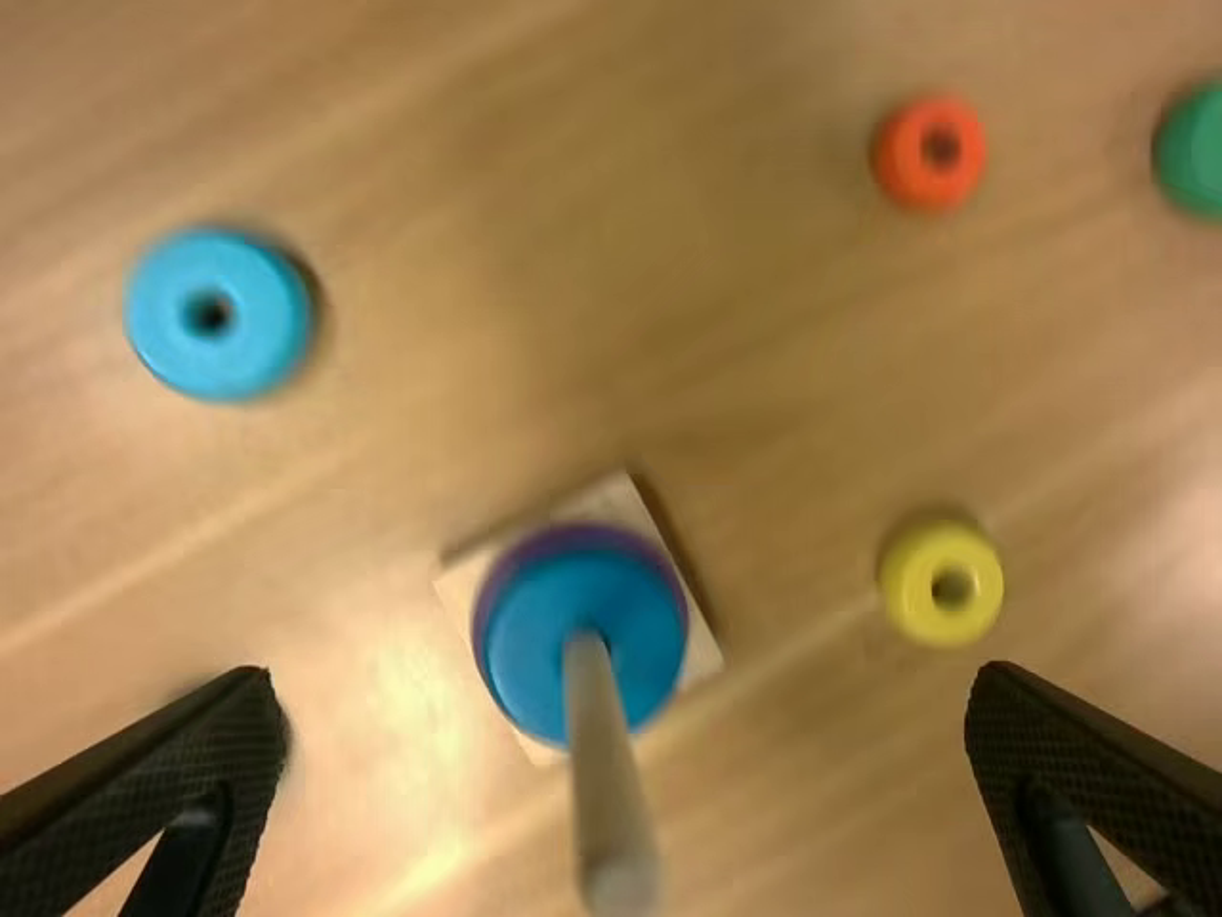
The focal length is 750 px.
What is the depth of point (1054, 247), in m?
0.316
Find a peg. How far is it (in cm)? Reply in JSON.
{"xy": [600, 767], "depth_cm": 14.8}
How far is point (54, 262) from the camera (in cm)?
27.4
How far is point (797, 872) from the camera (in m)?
0.315
